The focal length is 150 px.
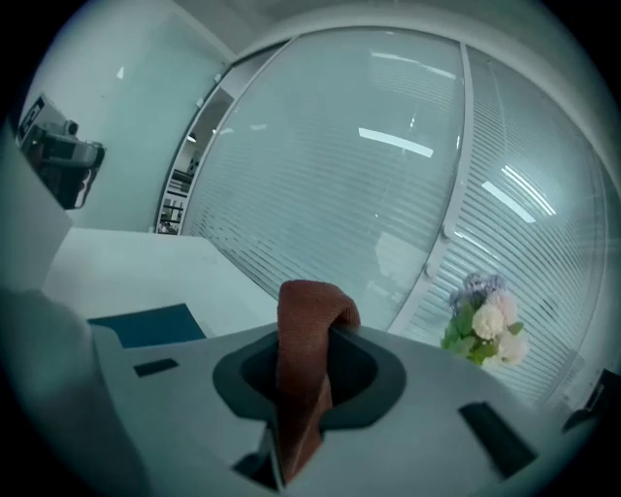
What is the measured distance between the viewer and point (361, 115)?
369mm

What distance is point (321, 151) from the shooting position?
41.5 centimetres

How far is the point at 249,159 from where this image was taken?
1.734 feet

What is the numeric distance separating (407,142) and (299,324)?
19.76 inches

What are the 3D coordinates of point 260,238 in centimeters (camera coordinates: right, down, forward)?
(-18.0, -2.7, 48.6)

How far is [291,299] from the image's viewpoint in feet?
0.260

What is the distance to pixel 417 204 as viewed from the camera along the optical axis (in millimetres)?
317

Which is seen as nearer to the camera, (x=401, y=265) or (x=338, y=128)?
(x=401, y=265)

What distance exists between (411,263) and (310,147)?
46.2cm

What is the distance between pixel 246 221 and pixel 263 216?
0.081 meters

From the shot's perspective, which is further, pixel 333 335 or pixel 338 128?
pixel 338 128

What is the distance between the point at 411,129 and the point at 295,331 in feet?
1.799

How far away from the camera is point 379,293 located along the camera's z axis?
345 mm

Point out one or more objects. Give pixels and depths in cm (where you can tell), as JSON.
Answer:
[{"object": "cloth", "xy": [303, 319], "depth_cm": 7.0}, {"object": "box", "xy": [146, 326]}]

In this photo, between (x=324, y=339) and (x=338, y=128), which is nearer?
(x=324, y=339)

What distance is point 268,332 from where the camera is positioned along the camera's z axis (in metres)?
0.072

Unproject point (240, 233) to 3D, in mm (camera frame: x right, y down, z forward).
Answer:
(-278, -48, 523)

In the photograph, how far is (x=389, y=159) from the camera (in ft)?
1.124
